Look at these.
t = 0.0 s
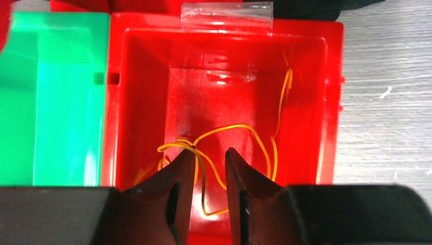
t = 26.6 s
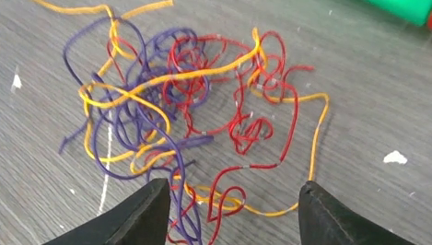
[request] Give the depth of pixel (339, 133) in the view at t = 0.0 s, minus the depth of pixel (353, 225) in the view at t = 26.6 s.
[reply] 8.7 cm.
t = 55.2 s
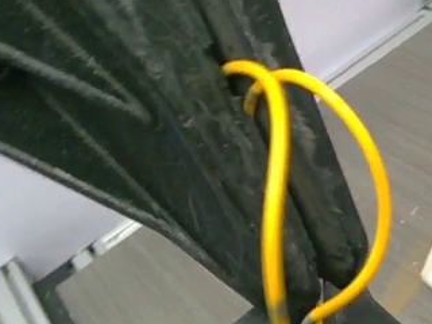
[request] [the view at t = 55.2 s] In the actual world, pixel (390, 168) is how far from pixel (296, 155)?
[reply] 57.5 cm.
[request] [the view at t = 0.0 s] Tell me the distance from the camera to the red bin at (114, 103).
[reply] 11.5 cm.
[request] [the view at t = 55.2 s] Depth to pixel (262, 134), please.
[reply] 9.1 cm.
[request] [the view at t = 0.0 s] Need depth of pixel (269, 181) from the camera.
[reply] 8.8 cm.
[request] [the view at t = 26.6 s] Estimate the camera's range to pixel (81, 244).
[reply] 8.6 cm.
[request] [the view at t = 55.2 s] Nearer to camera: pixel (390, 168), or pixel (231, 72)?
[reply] Pixel (231, 72).
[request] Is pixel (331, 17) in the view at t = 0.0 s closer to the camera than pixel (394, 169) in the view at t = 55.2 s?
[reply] Yes.
